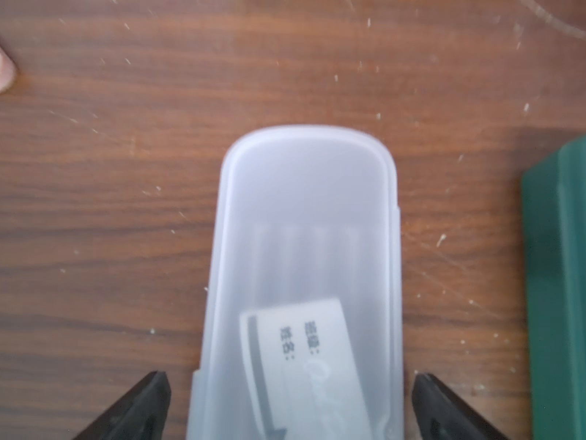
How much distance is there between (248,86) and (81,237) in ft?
0.363

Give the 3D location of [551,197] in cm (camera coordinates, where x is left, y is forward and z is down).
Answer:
(-10.4, 10.0, -0.9)

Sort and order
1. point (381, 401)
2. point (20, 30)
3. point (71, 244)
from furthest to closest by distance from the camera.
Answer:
1. point (20, 30)
2. point (71, 244)
3. point (381, 401)

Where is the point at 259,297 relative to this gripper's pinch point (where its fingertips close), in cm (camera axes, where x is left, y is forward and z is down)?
(1.5, 1.6, -2.3)

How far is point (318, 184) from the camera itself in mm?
120

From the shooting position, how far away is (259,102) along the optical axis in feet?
0.438

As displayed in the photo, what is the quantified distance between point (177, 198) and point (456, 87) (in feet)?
0.496

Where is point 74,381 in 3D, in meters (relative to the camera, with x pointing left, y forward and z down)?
(0.096, 0.104, 0.066)

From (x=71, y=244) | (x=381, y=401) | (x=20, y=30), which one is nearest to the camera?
(x=381, y=401)

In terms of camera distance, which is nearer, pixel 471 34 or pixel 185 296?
pixel 185 296

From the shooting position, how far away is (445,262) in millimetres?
109

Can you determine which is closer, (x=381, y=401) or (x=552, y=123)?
(x=381, y=401)

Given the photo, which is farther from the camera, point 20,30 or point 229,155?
point 20,30

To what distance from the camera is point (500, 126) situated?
12.4 cm

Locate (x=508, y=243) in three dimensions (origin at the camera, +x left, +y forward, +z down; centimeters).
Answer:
(-9.7, 11.0, 1.0)

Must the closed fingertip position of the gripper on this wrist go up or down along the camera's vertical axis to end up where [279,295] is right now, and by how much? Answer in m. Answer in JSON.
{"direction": "up", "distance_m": 0.024}

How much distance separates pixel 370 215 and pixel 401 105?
58 millimetres

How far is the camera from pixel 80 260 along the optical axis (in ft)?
0.386

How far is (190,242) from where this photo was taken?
117mm

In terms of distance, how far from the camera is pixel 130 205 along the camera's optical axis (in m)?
0.123

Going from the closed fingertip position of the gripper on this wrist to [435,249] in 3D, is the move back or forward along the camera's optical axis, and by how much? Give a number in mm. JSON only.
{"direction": "forward", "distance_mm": 19}

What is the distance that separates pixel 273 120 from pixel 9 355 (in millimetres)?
160

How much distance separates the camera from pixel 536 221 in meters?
0.105

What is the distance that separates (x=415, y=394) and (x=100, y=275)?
0.469ft

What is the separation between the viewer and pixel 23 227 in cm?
12.3

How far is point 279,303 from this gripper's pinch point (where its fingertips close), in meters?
0.027

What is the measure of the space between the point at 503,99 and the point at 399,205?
76 millimetres
